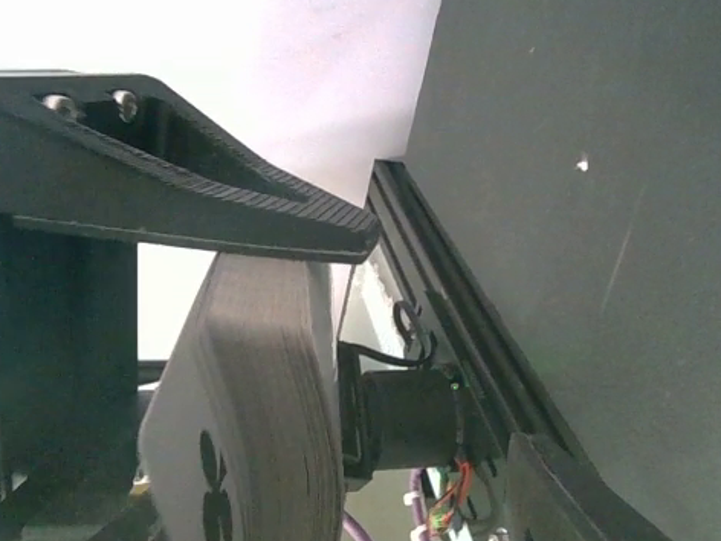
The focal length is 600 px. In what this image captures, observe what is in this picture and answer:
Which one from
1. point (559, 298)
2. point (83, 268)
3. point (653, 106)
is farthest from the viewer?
point (559, 298)

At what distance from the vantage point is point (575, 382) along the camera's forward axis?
0.293 meters

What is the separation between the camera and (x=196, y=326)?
3.27 inches

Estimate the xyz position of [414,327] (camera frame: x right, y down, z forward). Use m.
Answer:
(0.040, 0.042, 0.443)

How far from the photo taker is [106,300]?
0.155 m

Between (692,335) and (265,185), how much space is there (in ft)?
0.587

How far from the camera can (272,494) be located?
0.278ft

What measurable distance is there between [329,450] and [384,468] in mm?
300

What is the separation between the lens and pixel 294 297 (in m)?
0.094

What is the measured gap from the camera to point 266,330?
8.5cm

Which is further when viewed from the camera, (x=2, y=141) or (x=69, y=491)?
(x=69, y=491)

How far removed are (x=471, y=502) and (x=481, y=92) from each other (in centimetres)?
26.3

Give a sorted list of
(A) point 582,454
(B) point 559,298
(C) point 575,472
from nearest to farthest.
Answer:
(C) point 575,472
(A) point 582,454
(B) point 559,298

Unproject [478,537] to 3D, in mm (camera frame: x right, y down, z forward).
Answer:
(70, 158, 357)

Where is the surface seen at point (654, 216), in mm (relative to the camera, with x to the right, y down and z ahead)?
(121, -22, 244)

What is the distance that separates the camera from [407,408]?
1.195 feet

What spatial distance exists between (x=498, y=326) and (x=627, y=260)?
0.120 meters

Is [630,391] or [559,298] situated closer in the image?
[630,391]

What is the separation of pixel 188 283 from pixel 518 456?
0.596 m

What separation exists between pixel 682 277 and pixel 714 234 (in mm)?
21

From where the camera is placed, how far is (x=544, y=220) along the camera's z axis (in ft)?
1.056

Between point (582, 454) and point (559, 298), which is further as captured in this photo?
point (559, 298)

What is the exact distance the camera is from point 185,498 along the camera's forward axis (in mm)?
70
